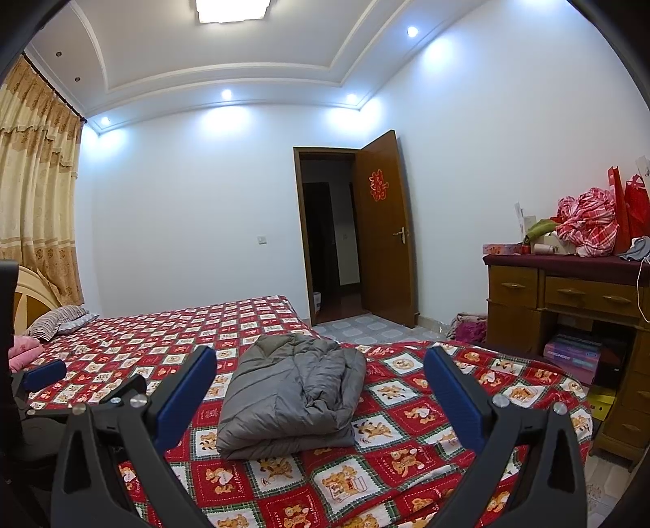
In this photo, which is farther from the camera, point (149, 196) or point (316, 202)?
point (316, 202)

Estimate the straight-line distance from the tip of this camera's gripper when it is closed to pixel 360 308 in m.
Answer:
3.27

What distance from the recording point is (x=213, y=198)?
2.27 metres

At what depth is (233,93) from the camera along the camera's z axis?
2.02m

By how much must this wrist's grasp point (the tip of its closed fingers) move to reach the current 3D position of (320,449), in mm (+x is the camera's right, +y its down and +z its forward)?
(3, 269, 240)

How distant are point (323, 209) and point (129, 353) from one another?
261.8 cm

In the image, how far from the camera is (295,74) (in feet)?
6.37

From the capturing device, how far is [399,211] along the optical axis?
7.491ft

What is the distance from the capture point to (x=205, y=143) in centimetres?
215.3

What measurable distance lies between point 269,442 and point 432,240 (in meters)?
2.13

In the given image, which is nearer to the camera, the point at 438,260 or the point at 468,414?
the point at 468,414

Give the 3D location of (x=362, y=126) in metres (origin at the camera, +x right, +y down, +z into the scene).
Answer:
(0.536, -1.850, 2.607)

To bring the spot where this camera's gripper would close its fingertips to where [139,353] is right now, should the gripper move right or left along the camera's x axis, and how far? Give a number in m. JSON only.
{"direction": "left", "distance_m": 0.817}

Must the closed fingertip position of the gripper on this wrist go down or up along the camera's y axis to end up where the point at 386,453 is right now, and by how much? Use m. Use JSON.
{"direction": "down", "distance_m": 0.262}

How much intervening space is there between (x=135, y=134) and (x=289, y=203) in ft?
6.54

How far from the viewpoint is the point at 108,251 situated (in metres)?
1.88

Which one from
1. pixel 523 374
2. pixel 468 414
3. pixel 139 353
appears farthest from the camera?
pixel 139 353

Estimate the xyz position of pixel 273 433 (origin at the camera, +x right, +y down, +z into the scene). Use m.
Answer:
(-0.071, 0.243, 0.329)

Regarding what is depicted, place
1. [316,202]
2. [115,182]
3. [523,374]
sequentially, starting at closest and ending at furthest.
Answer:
[523,374] < [115,182] < [316,202]

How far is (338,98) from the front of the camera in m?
2.40

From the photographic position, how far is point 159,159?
198.9 centimetres

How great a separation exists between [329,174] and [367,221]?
763mm

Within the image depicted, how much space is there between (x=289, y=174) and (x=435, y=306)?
2019mm

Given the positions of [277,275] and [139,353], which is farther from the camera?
[277,275]

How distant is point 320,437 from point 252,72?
282.1 cm

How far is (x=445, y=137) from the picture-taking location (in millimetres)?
1619

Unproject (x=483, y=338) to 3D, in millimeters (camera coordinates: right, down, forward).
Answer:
(1035, 383, 1284)
